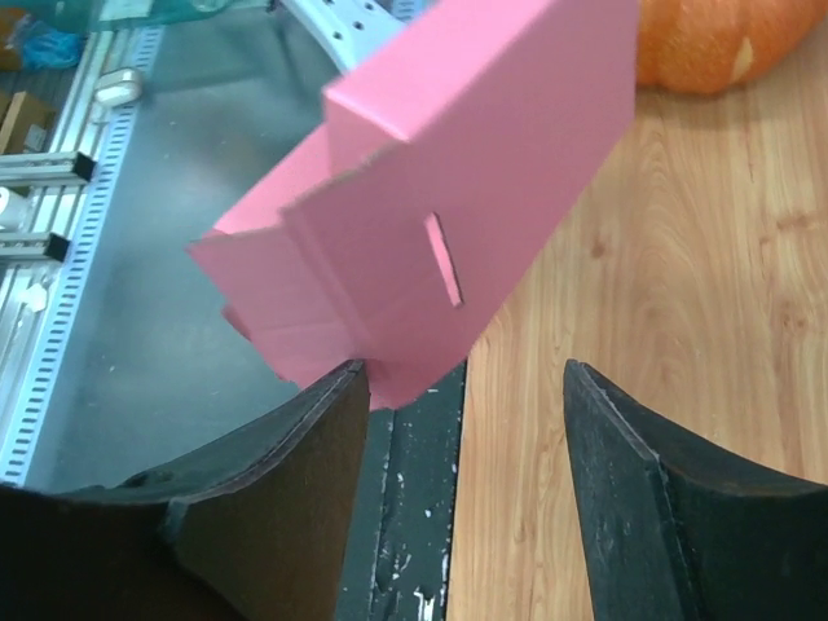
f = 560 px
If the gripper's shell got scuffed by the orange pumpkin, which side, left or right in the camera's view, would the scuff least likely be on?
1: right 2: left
2
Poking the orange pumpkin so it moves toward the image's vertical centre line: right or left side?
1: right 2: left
1
